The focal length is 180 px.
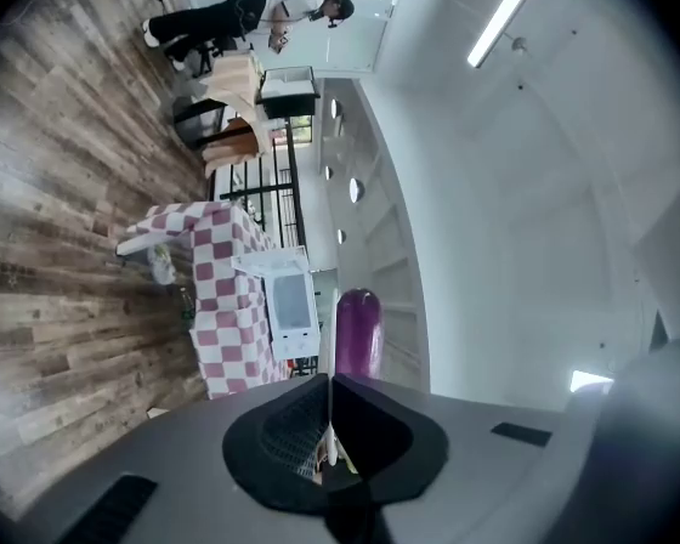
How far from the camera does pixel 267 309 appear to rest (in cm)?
86.8

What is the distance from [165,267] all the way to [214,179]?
130.3 cm

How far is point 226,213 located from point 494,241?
9.858ft

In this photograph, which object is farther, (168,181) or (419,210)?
(419,210)

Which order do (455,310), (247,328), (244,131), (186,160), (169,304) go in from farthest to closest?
(455,310) > (244,131) > (186,160) > (169,304) > (247,328)

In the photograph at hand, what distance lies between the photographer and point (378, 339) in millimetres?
142

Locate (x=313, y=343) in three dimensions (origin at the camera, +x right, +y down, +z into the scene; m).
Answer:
(-0.128, 0.353, 0.861)

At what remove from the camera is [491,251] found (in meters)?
2.116

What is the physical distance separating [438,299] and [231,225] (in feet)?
6.787

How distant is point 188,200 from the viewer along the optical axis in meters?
1.273

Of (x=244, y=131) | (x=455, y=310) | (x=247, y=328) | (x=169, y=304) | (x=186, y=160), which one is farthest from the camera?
(x=455, y=310)

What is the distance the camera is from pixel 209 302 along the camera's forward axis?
59.3cm

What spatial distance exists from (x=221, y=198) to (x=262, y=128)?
3.300 ft

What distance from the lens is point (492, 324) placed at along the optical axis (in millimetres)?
1990

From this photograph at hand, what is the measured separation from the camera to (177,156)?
1.076 metres

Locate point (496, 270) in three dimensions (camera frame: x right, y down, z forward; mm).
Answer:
(2107, -51, 2087)

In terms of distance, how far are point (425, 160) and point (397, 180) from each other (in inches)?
24.64

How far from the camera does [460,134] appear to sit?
92.06 inches

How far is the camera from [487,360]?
75.99 inches

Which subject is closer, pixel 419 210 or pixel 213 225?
pixel 213 225

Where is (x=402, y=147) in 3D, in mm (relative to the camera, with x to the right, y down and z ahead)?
(839, -1649, 2139)

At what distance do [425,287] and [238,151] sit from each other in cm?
245.1

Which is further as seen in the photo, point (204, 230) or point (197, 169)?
point (197, 169)
